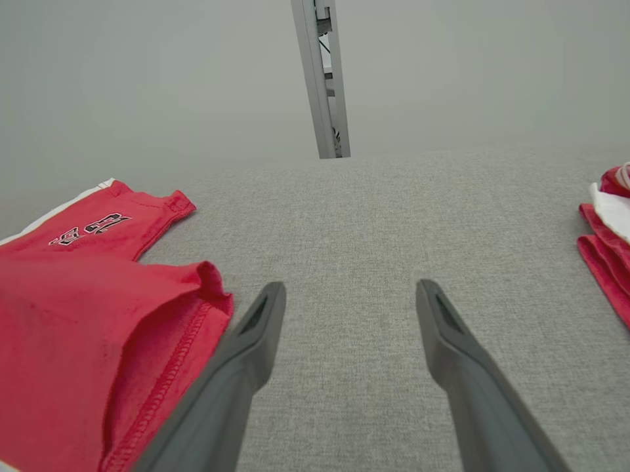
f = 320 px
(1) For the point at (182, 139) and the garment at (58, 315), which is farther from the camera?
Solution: point at (182, 139)
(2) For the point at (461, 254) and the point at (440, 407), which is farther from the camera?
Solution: point at (461, 254)
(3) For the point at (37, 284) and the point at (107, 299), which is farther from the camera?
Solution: point at (37, 284)
